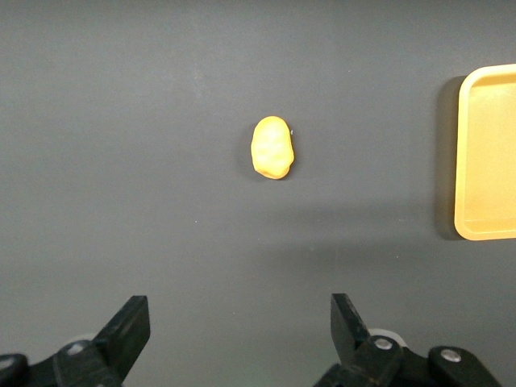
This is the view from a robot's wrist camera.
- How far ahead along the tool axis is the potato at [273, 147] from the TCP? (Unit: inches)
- The potato at [273, 147]: 12.0 inches.
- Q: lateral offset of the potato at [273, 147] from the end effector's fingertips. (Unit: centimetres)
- Around 2.9 centimetres to the right.
